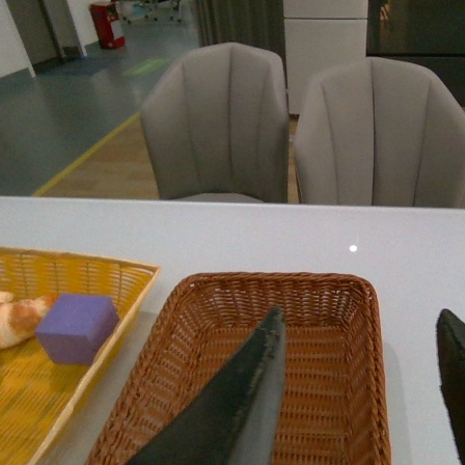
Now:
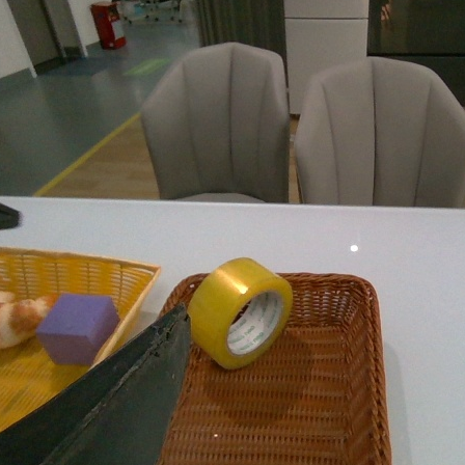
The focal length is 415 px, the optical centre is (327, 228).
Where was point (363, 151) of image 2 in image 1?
[363, 151]
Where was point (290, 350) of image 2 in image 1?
[289, 349]
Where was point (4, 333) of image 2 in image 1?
[3, 333]
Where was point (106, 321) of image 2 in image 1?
[105, 321]
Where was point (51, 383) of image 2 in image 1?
[51, 383]
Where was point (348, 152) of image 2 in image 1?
[347, 152]
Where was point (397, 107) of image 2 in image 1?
[396, 107]
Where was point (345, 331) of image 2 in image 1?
[344, 331]
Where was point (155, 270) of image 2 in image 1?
[154, 270]
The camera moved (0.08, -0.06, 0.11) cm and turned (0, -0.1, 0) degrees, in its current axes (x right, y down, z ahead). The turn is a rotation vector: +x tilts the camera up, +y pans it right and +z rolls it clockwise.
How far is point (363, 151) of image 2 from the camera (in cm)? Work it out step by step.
In image 1: (363, 151)
Lens distortion: small
With the camera's turn undone = (363, 151) rotated by (0, 0.1, 0) degrees = (364, 151)
Disparity in x = 364 - 363 = 1 px, too small to triangulate
Estimated depth: about 103.9 cm
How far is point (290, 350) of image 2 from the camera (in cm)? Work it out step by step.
In image 1: (289, 349)
Lens distortion: small
With the camera's turn undone = (289, 349) rotated by (0, 0.1, 0) degrees = (290, 349)
Disparity in y = 349 - 350 = -1 px, too small to triangulate
Estimated depth: about 49.7 cm
